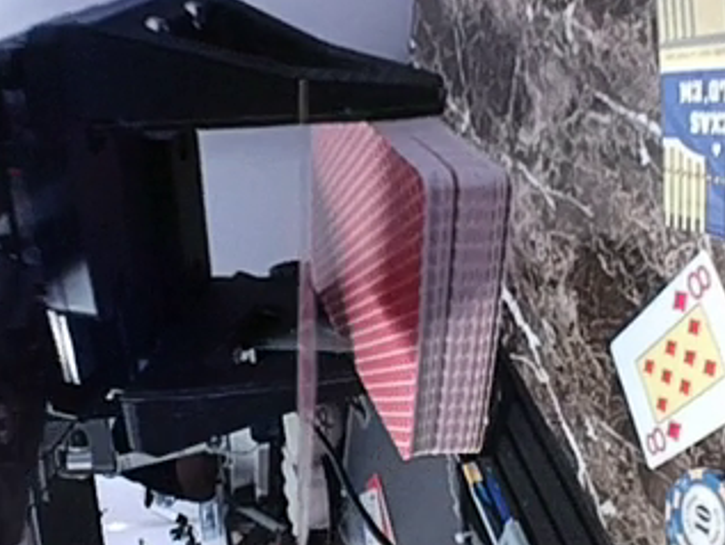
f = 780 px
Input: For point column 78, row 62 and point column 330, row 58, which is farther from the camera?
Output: point column 330, row 58
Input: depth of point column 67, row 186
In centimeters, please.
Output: 15.9
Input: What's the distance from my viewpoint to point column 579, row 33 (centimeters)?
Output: 35.3
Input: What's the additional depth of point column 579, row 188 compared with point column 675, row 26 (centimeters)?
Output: 11.8
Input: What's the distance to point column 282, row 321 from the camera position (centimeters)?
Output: 22.1
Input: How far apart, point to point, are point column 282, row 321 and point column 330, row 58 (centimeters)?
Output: 7.8
